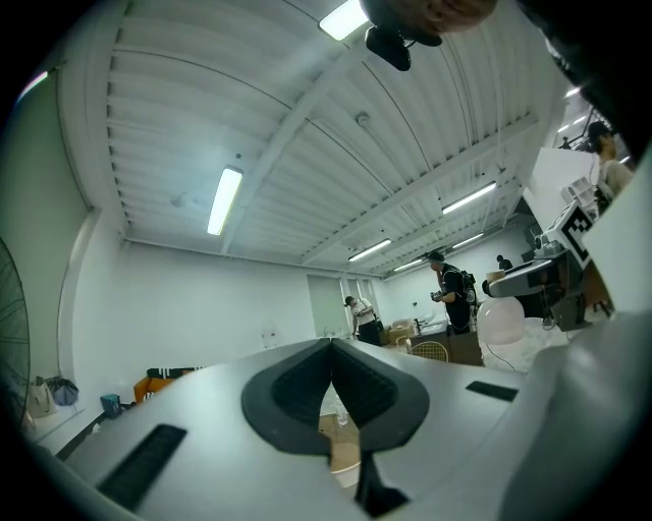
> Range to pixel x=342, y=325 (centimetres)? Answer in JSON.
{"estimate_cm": 443.3}
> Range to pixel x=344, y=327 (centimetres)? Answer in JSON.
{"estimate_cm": 444.3}
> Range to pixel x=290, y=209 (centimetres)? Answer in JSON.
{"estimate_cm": 235.2}
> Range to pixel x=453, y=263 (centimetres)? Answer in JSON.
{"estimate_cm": 476.8}
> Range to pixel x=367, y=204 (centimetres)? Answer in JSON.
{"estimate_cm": 255.3}
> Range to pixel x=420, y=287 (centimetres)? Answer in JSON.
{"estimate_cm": 532.5}
